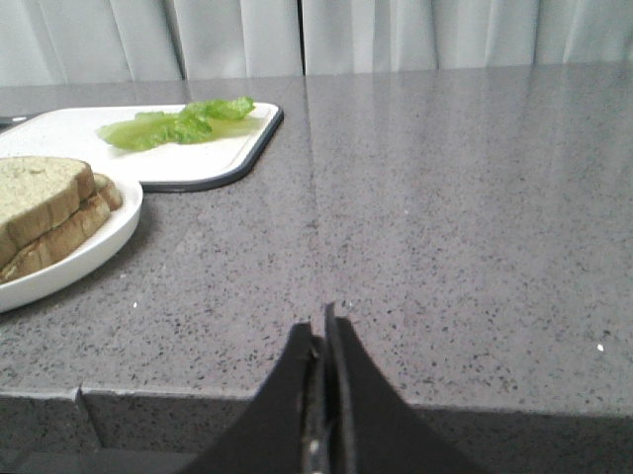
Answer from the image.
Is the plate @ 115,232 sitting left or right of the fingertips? From what I can see, left.
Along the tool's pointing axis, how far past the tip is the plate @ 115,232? 6.7 in from the fingertips.
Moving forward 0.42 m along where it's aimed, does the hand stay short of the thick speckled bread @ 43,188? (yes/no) no
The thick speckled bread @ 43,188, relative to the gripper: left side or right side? It's left for the thick speckled bread @ 43,188.
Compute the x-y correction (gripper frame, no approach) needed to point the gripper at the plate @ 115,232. Shift 4.8 in left and 1.3 in down.
